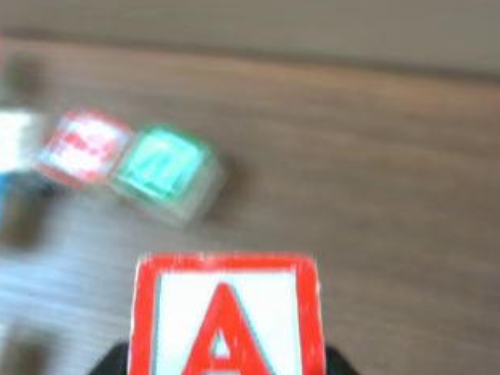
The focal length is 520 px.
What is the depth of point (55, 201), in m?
0.262
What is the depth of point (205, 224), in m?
0.245
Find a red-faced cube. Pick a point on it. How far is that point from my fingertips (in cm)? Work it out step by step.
Where the fingertips would meet: at (227, 368), depth ≈ 9.5 cm
Red-faced cube: at (227, 345), depth ≈ 8.1 cm
Ahead = object depth − fingertip depth = 8.1 − 9.5 = -1.4 cm
Right of the fingertips ≈ 0.0 cm
Down from the fingertips ≈ -0.9 cm
Distance = √(ahead² + right² + down²) = √((-1.4)² + 0.0² + (-0.9)²) = 1.7 cm
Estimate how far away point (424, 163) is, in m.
0.238
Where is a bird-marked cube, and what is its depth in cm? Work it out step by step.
Position in the image: (166, 174)
Opposite edges: (149, 208), (193, 136)
Size in the image = √((193 − 149)² + (208 − 136)²) = 84 px
Physical size ≈ 3.8 cm
Depth = focal length × physical size ÷ size in the image = 520 × 3.8 ÷ 84 = 23.5 cm
